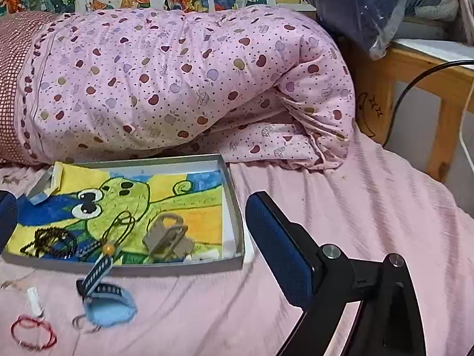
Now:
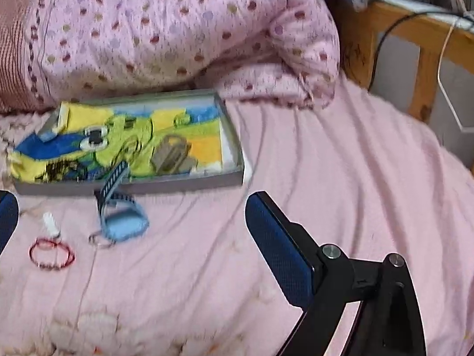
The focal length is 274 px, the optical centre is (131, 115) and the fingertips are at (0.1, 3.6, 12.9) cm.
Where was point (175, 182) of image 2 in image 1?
[168, 267]
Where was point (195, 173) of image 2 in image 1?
[190, 260]
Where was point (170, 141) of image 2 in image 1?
[165, 222]
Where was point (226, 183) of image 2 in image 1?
[224, 268]
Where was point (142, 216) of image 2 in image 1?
[129, 304]
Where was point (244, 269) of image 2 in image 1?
out of view
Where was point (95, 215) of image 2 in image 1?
[80, 299]
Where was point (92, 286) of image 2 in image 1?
out of view
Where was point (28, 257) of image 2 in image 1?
[9, 333]
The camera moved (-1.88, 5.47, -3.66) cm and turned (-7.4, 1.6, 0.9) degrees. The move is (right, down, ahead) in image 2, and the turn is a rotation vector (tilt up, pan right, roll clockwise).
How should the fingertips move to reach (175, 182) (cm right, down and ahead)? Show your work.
In image 1: (168, 267)
Lens distortion: too large to triangulate
Estimated depth ≈ 34.4 cm
Right of the camera ≈ 5.7 cm
Down from the camera ≈ 8.7 cm
Offset = (right, down, depth) - fingertips = (5.7, 8.7, 34.4) - (0.1, 3.6, 12.9) = (5.6, 5.1, 21.5) cm
Between the fingers? no
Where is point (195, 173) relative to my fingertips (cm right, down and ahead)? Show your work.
In image 1: (190, 260)
Lens distortion: too large to triangulate
Estimated depth ≈ 33.7 cm
Right of the camera ≈ 8.1 cm
Down from the camera ≈ 7.5 cm
Offset = (right, down, depth) - fingertips = (8.1, 7.5, 33.7) - (0.1, 3.6, 12.9) = (8.0, 3.9, 20.8) cm
Between the fingers? no
